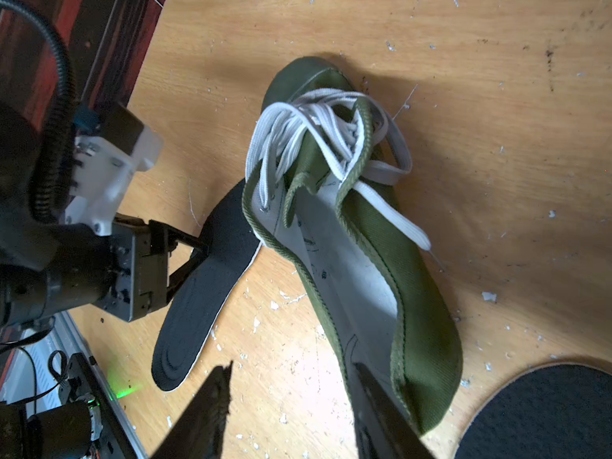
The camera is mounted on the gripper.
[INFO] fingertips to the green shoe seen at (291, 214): 9.7 cm
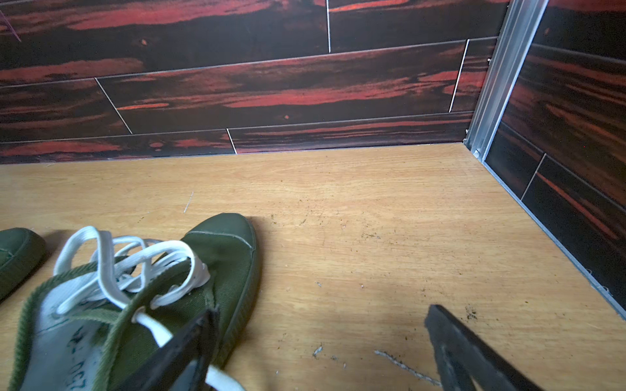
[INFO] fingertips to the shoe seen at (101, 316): 14.9 cm
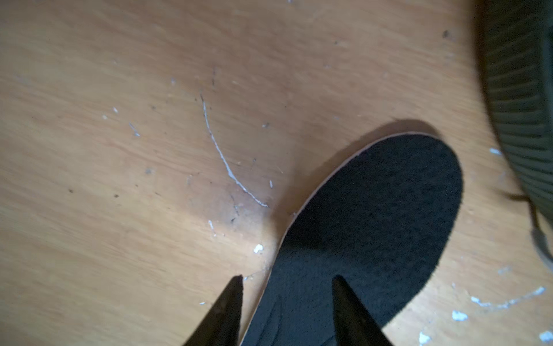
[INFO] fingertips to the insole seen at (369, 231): 5.3 cm
